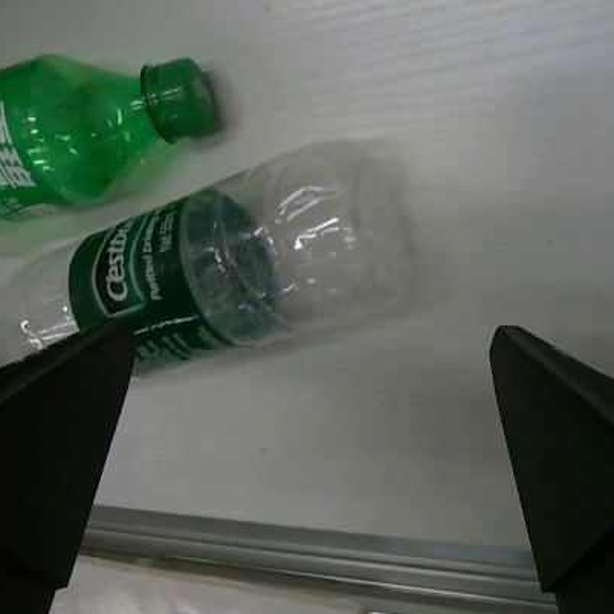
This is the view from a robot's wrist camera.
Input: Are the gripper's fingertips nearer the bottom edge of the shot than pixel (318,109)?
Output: Yes
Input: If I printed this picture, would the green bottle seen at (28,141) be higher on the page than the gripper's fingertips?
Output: Yes
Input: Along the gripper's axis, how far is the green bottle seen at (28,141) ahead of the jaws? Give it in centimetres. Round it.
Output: About 10 cm
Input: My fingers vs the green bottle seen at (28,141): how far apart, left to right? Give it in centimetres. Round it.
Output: Left 11 cm
